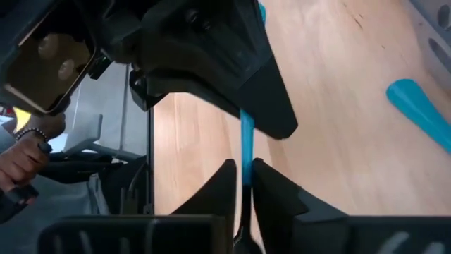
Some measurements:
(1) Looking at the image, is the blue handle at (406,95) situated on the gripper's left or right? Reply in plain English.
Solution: Right, no doubt.
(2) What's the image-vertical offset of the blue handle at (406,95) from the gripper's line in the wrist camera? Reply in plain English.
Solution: Approximately 2.1 cm up.
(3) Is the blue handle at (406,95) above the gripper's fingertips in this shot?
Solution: Yes.
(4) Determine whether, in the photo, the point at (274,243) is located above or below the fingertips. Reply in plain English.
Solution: The point at (274,243) appears below the fingertips in the photo.
